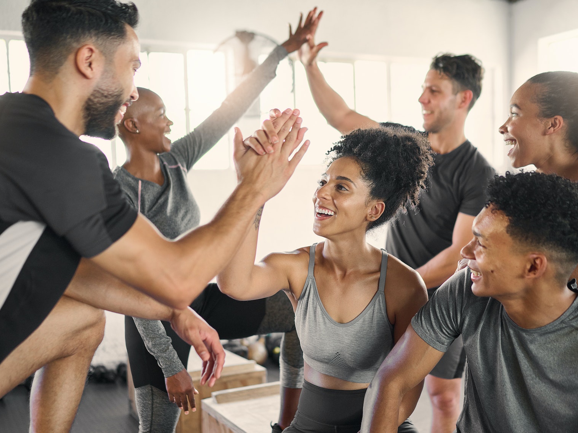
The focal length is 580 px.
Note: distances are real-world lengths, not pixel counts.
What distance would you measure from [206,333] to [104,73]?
2.39ft

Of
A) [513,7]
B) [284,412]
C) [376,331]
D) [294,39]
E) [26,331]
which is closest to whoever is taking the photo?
[26,331]

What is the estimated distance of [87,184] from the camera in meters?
1.16

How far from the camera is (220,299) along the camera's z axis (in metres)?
2.27

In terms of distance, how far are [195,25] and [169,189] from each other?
3139 millimetres

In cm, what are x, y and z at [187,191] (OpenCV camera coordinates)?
(-43, -11, 245)

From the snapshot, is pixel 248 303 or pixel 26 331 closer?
pixel 26 331

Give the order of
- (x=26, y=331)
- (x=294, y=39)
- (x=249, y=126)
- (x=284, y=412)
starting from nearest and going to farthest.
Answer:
1. (x=26, y=331)
2. (x=284, y=412)
3. (x=294, y=39)
4. (x=249, y=126)

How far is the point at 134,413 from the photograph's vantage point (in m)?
3.50

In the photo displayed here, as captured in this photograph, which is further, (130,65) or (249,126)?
(249,126)

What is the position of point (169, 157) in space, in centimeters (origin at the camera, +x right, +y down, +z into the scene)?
(-52, -26, 252)

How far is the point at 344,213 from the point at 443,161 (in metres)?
1.15

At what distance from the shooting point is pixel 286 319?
2.26m

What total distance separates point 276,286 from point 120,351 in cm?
331

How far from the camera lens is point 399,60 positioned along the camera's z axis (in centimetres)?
600

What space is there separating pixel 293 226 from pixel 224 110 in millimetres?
2744

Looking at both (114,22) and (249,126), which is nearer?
(114,22)

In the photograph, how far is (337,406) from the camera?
1.66m

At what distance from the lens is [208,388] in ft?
10.3

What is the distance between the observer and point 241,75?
369 centimetres

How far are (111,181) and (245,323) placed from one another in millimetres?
1159

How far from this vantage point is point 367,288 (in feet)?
5.62

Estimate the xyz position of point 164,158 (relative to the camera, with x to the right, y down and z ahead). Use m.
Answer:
(-0.54, -0.25, 2.49)
